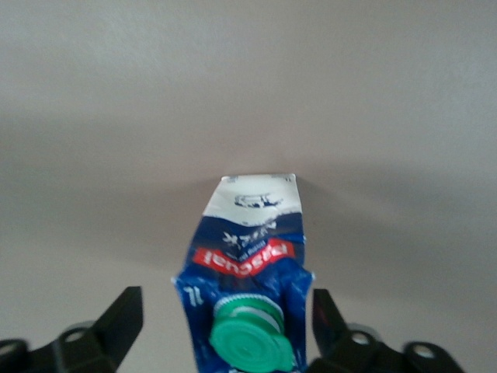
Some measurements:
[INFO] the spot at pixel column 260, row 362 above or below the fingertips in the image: below
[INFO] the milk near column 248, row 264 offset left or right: 1.0 cm to the right
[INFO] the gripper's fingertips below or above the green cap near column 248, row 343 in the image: above
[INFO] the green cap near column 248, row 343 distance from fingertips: 4.7 cm
